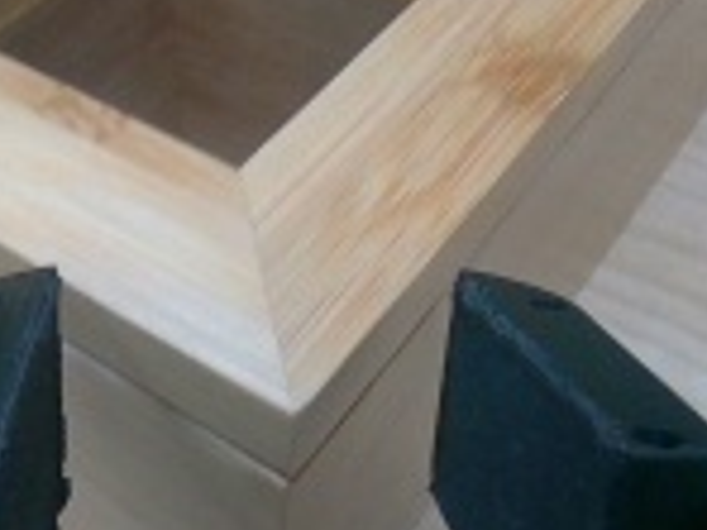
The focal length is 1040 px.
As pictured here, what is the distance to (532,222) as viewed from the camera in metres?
0.137

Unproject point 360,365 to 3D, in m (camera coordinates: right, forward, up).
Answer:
(0.000, 0.093, -0.009)

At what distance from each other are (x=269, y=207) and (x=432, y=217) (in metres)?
0.015

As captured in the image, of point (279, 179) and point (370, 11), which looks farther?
point (370, 11)

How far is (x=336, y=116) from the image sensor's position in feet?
0.347

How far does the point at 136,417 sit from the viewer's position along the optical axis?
3.99 inches

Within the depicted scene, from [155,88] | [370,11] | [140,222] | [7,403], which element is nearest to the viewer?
[7,403]

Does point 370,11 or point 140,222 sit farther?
point 370,11

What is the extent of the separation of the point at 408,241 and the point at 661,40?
0.085m

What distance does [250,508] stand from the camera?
9.9cm

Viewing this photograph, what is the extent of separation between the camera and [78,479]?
0.135 m

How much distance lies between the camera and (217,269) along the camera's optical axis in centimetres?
9.2

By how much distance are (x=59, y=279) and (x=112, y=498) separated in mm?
51

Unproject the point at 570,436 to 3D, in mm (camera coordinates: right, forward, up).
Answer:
(15, 78, -12)

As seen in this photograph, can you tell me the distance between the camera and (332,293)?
0.092 m

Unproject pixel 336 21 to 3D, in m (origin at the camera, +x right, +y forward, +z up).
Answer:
(-0.003, 0.171, 0.039)

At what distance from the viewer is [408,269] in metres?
0.095

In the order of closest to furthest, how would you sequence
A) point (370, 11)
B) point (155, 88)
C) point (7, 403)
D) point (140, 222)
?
1. point (7, 403)
2. point (140, 222)
3. point (370, 11)
4. point (155, 88)

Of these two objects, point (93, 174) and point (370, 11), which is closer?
point (93, 174)

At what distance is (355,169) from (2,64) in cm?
4.4

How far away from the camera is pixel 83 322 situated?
9.3cm

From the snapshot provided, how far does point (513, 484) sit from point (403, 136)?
3.6cm
